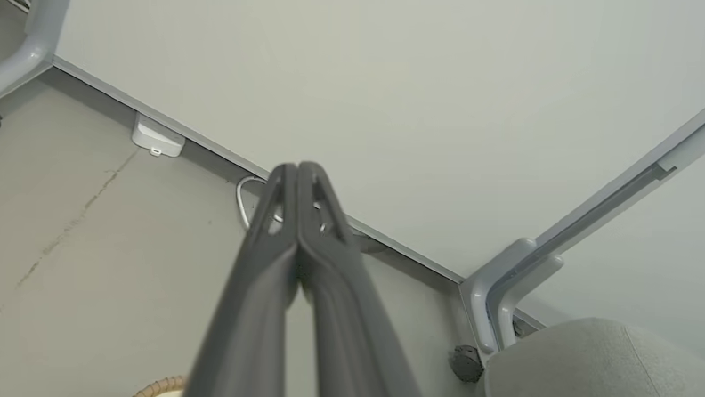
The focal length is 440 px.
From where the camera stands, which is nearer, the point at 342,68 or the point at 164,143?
the point at 342,68

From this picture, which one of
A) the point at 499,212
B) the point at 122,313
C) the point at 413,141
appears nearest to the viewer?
the point at 122,313

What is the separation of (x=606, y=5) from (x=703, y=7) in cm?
13.7

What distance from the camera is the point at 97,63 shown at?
681mm

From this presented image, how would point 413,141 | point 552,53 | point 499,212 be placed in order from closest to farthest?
point 552,53
point 413,141
point 499,212

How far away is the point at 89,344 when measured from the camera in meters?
0.519

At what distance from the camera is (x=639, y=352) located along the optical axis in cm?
61.1

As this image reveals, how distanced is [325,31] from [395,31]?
4.23 inches

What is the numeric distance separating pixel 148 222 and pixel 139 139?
18.2 centimetres

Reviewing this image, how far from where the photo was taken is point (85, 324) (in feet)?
1.737

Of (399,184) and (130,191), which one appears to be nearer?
(130,191)

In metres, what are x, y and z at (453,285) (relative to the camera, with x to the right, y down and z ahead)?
(0.239, 0.203, 1.098)

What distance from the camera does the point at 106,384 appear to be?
50.6 centimetres

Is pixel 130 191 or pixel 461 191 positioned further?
pixel 461 191

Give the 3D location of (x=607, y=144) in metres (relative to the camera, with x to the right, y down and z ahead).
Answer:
(0.434, -0.094, 0.772)

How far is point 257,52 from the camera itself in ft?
2.192

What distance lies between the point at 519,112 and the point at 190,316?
60.6 cm

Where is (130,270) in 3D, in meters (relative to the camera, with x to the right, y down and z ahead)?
(-0.318, 0.103, 0.612)

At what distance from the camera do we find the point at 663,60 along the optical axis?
674mm

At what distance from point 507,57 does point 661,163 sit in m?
0.359

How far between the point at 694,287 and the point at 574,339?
1.667 ft

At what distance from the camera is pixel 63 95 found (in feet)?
2.393

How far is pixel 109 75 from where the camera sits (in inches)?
27.34
